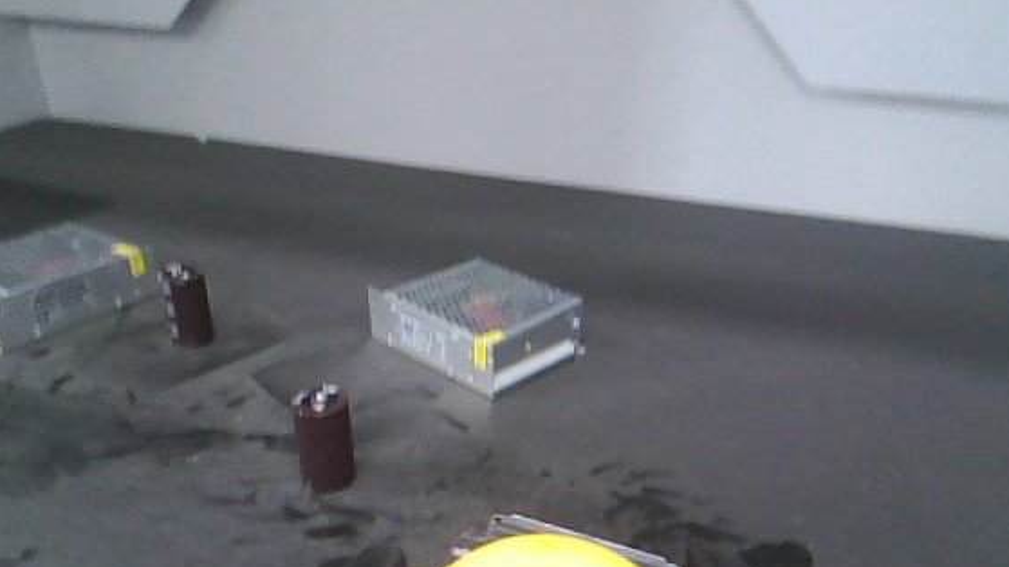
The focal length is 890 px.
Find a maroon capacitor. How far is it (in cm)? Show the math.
Pixel: (318, 408)
Edge pixels: (318, 388), (332, 490)
Size in the image = sqrt((332 - 318)^2 + (490 - 388)^2) = 103 px
Actual size ≈ 5.7 cm
Distance = focal length * actual size / size in the image = 890 * 5.7 / 103 = 49.3 cm
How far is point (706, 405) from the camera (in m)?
0.59
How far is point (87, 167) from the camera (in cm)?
101.2
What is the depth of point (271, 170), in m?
1.02
